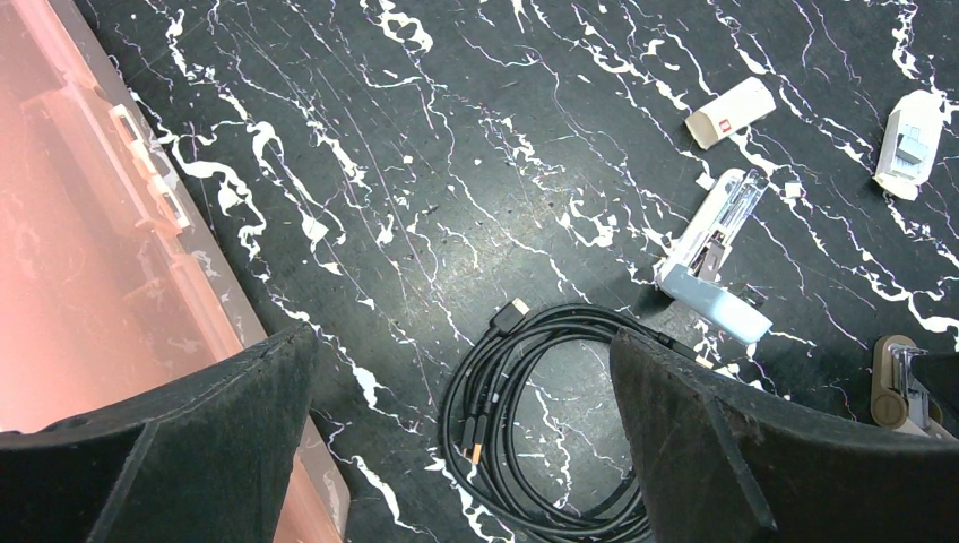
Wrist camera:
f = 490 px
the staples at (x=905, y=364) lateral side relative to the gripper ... Right.
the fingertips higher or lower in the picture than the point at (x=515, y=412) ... Higher.
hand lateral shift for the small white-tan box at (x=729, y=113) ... Right: 18.4 cm.
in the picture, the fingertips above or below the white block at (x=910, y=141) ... Below.
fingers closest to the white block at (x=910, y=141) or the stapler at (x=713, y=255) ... The stapler.
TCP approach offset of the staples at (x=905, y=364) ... 8.3 cm.
